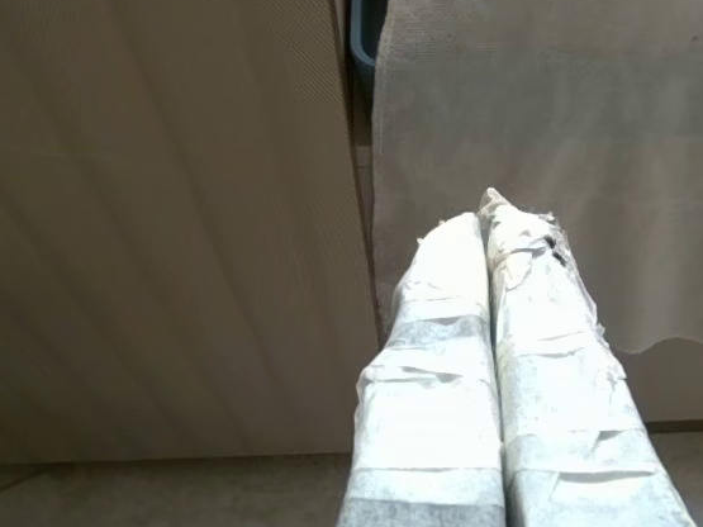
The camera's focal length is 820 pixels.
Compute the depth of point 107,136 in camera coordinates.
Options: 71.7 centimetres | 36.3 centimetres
36.3 centimetres
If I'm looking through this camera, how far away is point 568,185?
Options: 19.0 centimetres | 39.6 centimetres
39.6 centimetres
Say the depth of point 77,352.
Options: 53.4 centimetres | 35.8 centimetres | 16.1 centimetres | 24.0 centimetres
53.4 centimetres
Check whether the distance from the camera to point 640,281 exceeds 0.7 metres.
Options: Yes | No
No
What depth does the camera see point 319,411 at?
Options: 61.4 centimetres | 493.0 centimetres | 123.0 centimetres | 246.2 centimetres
61.4 centimetres
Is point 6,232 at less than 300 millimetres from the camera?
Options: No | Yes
No
